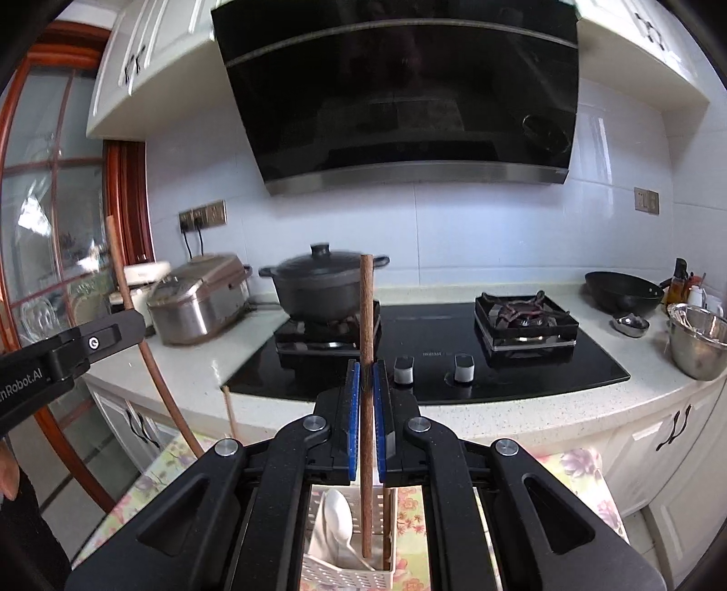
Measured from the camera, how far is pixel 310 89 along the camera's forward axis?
529mm

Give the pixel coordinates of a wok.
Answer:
(623, 291)

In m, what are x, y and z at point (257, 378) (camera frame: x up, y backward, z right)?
(-0.152, -0.506, -0.210)

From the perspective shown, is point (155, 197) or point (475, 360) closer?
point (475, 360)

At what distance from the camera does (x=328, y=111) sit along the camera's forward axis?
1.883 feet

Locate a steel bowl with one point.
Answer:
(698, 341)

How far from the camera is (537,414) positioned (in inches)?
13.23

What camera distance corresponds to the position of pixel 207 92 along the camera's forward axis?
0.749 m

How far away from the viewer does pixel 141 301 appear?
2.326ft

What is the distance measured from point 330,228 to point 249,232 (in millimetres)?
303

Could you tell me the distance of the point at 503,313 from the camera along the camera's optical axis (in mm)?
561

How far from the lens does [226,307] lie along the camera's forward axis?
2.436ft

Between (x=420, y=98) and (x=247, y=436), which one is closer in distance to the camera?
(x=247, y=436)

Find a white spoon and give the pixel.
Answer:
(334,522)

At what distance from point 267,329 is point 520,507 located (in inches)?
30.38

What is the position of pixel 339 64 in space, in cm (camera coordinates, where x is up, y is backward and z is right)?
(54.4, -47.7, -6.0)

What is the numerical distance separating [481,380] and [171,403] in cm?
44.6

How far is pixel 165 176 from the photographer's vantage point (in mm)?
897

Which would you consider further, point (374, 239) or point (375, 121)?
point (374, 239)

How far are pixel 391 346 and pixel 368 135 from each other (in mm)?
516

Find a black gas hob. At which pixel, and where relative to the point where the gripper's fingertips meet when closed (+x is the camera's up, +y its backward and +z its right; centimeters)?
(432, 358), offset (-7.7, -39.9, 12.9)
